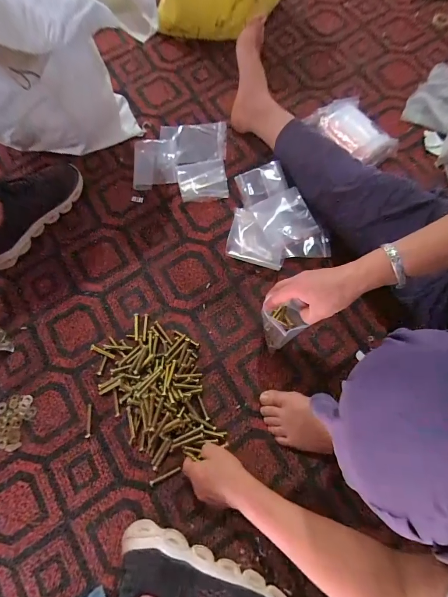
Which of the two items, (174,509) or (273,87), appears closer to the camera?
(174,509)

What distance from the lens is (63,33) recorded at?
0.410 meters

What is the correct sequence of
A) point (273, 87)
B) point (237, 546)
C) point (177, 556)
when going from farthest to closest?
1. point (273, 87)
2. point (237, 546)
3. point (177, 556)

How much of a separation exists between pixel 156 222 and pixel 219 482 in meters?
0.474

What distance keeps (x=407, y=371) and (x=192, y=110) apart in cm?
70.9

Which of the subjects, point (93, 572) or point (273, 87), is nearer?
point (93, 572)

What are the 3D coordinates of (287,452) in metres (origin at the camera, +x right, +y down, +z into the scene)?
(0.103, 0.254, 0.512)

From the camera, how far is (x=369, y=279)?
385 mm

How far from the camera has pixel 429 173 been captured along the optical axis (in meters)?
0.695

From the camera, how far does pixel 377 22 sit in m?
0.849

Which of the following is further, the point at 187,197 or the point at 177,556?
the point at 187,197

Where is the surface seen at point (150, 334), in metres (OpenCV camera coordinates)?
(-0.134, 0.066, 0.556)

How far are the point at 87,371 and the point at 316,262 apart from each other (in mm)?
464

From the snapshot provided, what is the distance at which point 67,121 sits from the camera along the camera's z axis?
583 millimetres

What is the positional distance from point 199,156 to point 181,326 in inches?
14.64

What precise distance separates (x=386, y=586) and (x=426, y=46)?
114.5cm

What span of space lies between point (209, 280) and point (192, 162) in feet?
0.879

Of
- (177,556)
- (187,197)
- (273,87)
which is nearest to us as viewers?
(177,556)

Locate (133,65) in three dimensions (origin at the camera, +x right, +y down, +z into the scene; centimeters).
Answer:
(-22.2, -56.2, 76.4)

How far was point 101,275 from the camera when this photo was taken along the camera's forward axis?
1.973 feet

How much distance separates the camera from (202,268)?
60.6cm

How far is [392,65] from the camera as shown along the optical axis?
81.4 centimetres

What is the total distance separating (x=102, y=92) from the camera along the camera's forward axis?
24.35 inches
